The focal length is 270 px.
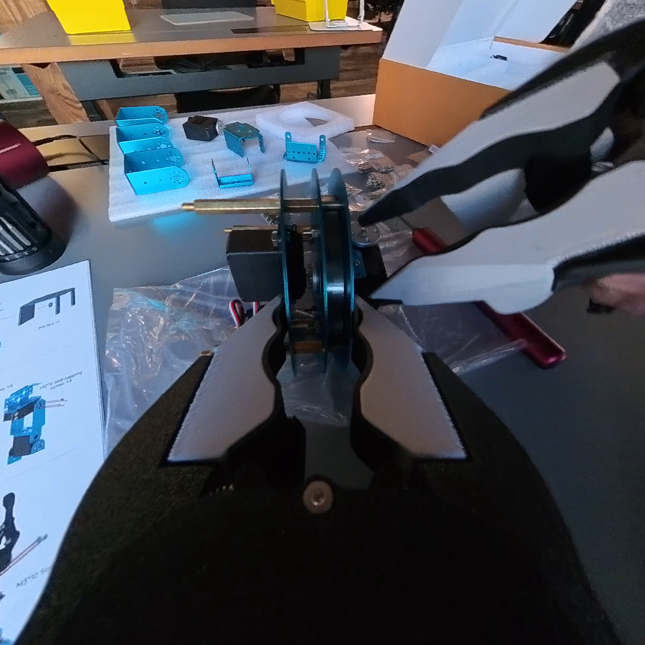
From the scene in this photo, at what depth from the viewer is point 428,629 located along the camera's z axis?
1.48 inches

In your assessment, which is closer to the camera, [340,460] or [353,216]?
[340,460]

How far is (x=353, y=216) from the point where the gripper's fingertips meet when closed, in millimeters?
196

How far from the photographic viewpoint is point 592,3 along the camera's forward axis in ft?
4.51

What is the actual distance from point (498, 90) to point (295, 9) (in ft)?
4.15

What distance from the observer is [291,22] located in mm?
1053

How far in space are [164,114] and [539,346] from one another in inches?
23.70

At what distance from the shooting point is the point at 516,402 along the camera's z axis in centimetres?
18.7

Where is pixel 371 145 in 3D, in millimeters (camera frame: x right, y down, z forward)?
(77, -280, 429)

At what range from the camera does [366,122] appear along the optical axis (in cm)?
48.6

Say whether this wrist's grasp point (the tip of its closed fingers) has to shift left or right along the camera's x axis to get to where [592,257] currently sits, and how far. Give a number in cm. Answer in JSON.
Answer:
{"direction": "right", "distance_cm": 7.8}

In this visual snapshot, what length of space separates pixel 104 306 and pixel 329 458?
223mm

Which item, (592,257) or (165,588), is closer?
(165,588)

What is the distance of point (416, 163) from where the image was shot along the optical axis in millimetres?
395

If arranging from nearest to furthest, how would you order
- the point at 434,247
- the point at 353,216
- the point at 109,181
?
the point at 434,247, the point at 353,216, the point at 109,181

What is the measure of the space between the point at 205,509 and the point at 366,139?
1.711 ft

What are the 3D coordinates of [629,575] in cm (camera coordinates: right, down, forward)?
(15.4, 12.7, 13.6)

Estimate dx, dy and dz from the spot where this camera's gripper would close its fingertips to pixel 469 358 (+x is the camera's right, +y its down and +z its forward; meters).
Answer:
(0.112, 0.042, 0.053)

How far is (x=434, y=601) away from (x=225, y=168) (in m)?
0.44

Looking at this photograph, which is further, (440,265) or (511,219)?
(511,219)

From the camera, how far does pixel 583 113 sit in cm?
9.5

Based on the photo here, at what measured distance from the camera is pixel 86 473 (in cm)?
15.8

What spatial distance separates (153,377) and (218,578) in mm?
185

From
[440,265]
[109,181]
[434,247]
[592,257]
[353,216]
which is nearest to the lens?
[592,257]

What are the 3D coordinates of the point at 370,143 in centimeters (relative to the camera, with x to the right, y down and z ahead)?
(7.7, -28.7, 43.4)

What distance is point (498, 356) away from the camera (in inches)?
8.06

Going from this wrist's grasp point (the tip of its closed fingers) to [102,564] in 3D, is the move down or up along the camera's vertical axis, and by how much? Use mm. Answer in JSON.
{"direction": "down", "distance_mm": 56}
